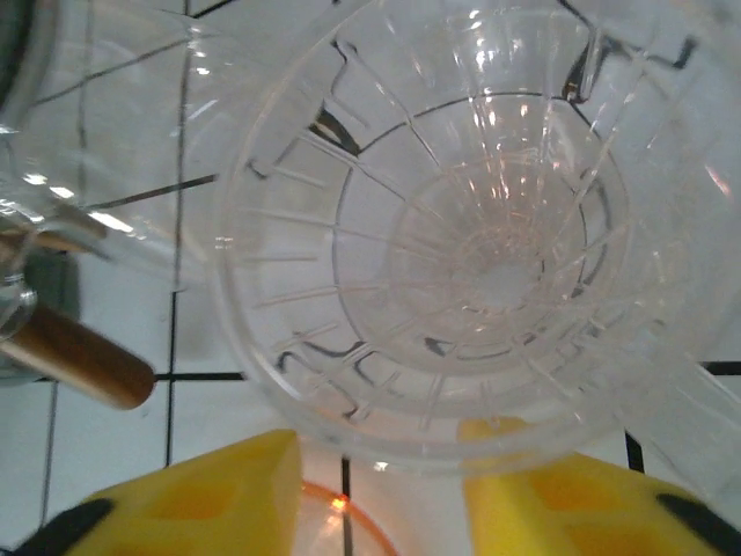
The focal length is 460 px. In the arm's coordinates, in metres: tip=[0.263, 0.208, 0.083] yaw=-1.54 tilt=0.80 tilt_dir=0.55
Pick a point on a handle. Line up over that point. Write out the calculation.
Handle: at (52, 344)
Going straight down, the gripper lands at: (475, 420)
Offset right in the picture: about -0.122 m
Offset up in the picture: about 0.028 m
Picture right, in the arm's axes = (cos(yaw), sin(yaw)) = (cos(-1.54), sin(-1.54)) = (0.031, -1.000)
Picture up, in the arm's axes = (-sin(yaw), cos(yaw)) = (1.000, 0.031)
Move = offset right * picture right + offset up * picture up = -0.122 * (0.031, -1.000) + 0.028 * (1.000, 0.031) = (0.024, 0.123) m
Goal = tip + move = (0.263, 0.208) + (0.024, 0.123) = (0.287, 0.331) m
Length of the move = sqrt(0.024^2 + 0.123^2) = 0.125 m
Lined up before moving (within 0.02 m)? 0.125 >= 0.02, so no
